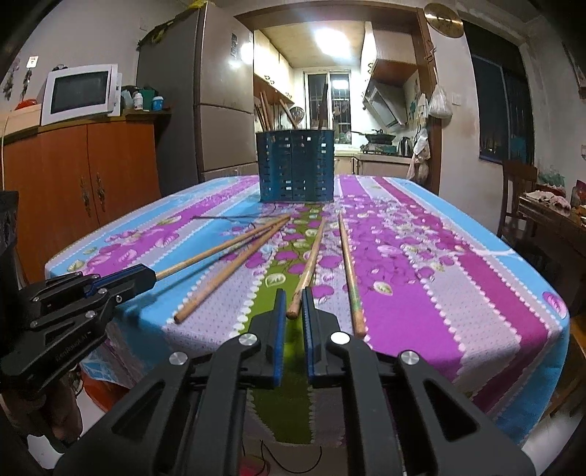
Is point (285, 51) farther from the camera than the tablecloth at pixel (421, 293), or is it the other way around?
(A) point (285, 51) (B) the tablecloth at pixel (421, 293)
A
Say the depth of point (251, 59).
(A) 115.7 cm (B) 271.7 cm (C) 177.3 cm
A
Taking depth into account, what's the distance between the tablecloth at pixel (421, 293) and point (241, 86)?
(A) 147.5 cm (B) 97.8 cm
A
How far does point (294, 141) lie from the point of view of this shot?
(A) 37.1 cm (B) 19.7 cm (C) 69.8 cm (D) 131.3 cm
A
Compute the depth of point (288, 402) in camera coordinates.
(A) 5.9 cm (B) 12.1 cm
B
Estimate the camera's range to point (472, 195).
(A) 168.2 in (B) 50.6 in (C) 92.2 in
B
